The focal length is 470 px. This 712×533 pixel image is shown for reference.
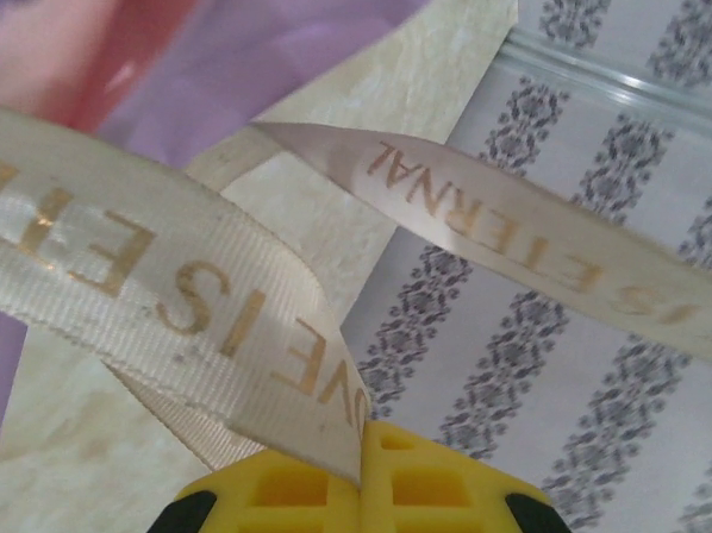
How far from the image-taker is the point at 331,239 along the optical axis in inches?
17.32

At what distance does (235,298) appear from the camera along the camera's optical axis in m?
0.061

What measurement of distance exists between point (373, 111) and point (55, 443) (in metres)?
0.314

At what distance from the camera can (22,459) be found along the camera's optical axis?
23.3 cm

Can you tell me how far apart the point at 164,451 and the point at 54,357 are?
6.79 inches

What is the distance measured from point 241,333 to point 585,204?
61.3 cm

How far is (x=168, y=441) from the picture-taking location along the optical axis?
357 mm

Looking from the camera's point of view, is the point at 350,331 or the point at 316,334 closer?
the point at 316,334

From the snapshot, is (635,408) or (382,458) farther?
(635,408)

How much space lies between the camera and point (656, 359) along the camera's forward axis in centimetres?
53.9

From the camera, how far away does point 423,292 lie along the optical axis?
62.1cm

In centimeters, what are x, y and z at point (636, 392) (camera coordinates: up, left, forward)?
(-14.7, -32.7, 53.9)

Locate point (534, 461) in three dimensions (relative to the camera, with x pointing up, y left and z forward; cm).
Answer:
(-23.4, -21.4, 55.5)

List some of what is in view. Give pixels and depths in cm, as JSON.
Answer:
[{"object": "ribbon", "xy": [198, 299], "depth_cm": 5.9}]

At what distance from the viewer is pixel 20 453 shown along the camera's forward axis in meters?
0.230

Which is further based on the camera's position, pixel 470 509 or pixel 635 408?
pixel 635 408

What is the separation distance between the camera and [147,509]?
38.1cm

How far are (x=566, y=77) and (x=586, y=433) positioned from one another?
0.447 m
